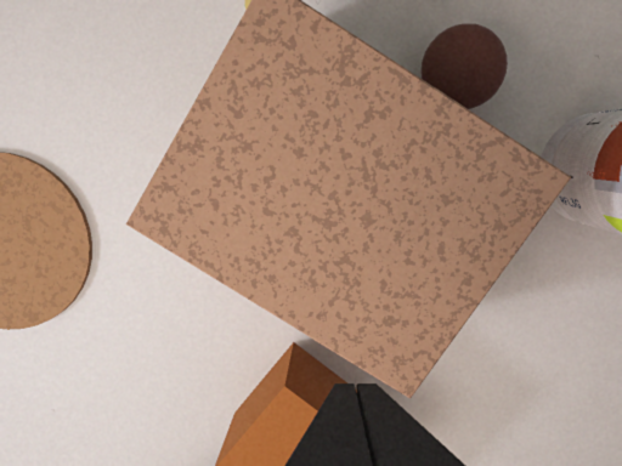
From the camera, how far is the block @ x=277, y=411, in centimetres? The block @ x=277, y=411 sits about 23.4 centimetres away.
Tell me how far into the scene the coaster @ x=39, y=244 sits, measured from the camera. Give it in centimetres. Roughly 27.8 centimetres.
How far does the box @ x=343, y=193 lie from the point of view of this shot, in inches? The depth is 7.1 inches.
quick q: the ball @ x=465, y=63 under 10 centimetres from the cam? No
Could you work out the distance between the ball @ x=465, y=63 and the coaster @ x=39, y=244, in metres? The distance is about 0.245 metres.
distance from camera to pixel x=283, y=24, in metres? 0.171 metres.
